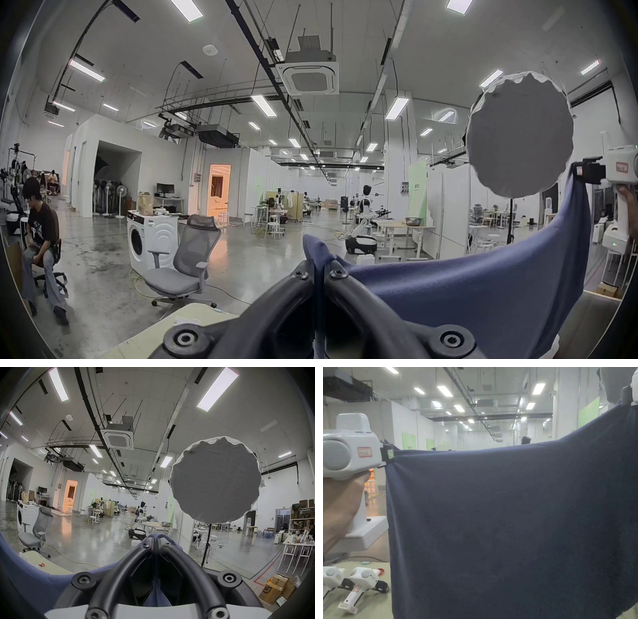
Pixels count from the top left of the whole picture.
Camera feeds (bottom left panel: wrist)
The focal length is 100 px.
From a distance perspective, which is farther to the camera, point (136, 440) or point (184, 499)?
point (136, 440)

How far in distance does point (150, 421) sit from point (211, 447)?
4628 millimetres

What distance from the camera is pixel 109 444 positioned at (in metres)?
2.98

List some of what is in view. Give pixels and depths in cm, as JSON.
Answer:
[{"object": "grey round lamp diffuser", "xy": [215, 479], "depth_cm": 70.4}]

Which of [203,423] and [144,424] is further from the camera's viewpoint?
[144,424]

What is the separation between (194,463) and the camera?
717 mm

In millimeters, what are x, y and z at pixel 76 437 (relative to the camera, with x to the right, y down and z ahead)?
(-5394, -3754, 4649)

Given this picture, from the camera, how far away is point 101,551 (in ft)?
6.91

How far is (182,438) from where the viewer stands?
474.7cm

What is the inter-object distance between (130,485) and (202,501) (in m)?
7.08

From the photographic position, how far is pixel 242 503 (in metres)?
0.68

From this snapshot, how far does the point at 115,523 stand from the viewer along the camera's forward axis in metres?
5.50

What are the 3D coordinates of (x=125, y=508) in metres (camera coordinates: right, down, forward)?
(-2.195, 1.038, 6.739)

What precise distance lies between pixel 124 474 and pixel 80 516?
4604 millimetres

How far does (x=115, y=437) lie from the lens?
2.64m

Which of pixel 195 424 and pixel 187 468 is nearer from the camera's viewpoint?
pixel 187 468

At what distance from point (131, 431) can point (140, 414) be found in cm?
208.6

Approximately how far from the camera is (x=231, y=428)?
3.17 metres
